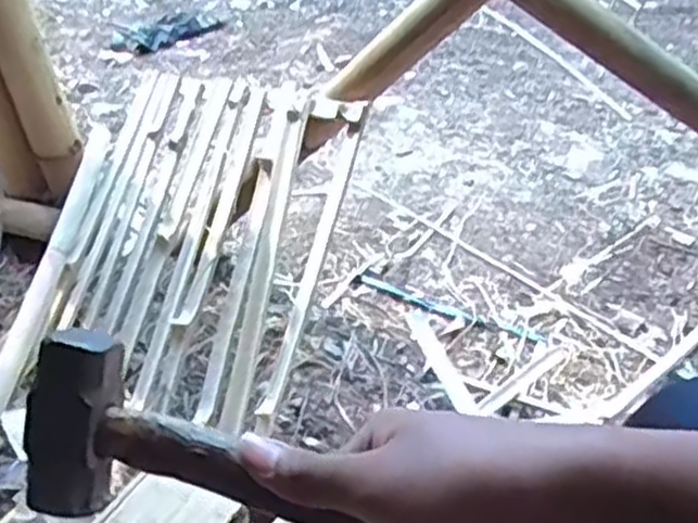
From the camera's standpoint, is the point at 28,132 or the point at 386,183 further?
the point at 386,183

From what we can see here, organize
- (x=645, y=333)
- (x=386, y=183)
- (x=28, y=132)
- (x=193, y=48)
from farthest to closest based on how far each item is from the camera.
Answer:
(x=193, y=48), (x=386, y=183), (x=28, y=132), (x=645, y=333)

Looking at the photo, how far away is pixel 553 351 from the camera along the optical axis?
1.18m

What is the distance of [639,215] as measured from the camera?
4.661 ft

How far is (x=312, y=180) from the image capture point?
5.274 ft

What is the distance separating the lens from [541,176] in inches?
61.13

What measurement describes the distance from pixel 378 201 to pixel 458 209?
0.15 m

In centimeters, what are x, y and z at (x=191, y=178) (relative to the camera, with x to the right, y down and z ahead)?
(-22.0, -11.6, 116.3)

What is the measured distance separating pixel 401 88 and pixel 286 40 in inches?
15.87

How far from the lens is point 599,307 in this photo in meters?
1.26

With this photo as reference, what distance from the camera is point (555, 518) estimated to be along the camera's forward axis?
31.6 cm

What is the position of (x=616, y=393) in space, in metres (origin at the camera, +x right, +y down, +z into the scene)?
(0.364, 0.180, 1.123)

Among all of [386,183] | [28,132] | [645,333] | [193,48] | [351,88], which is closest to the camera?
[351,88]

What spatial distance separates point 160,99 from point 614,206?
789mm

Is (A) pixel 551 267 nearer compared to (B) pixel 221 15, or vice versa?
(A) pixel 551 267

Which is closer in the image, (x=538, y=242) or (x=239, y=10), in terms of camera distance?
(x=538, y=242)

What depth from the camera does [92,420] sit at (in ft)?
1.18

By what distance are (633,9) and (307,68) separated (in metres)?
0.90

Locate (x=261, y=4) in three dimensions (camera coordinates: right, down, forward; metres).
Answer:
(-0.246, -0.720, 2.330)

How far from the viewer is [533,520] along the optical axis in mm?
316

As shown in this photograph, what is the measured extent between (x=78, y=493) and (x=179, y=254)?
2.622ft

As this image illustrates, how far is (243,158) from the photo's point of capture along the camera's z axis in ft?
3.60

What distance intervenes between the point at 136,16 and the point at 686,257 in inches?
64.51
